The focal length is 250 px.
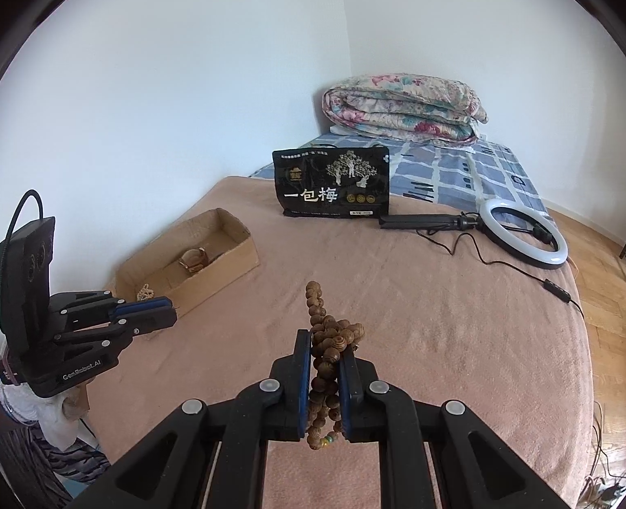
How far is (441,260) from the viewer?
0.398 m

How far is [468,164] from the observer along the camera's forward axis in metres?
0.788

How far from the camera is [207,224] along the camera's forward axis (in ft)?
1.654

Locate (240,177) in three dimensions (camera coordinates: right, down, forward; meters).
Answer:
(-0.226, -0.240, 0.731)

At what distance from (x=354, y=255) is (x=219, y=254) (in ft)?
0.830

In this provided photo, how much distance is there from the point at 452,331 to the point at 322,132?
1174 millimetres

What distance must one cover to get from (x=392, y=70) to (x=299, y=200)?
1.295 m

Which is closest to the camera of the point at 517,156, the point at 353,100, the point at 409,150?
the point at 409,150

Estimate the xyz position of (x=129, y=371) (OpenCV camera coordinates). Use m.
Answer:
(-0.297, 0.180, 0.289)

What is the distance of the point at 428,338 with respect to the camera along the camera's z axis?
292 millimetres

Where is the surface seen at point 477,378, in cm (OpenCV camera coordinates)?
(20.4, 14.9, 23.1)

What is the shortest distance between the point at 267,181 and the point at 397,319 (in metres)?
0.552

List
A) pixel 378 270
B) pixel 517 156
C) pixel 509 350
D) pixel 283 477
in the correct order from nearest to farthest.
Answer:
1. pixel 283 477
2. pixel 509 350
3. pixel 378 270
4. pixel 517 156

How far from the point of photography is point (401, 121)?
3.129 feet

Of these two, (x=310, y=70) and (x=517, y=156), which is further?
(x=517, y=156)

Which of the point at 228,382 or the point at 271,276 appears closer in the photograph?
the point at 228,382

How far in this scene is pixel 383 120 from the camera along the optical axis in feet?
3.225

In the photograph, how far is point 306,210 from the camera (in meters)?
0.537

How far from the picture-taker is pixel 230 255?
1.249 feet

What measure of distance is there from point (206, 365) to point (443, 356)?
31.4 centimetres

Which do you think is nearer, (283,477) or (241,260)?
(283,477)

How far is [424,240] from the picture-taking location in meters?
0.444

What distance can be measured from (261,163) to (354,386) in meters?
0.928
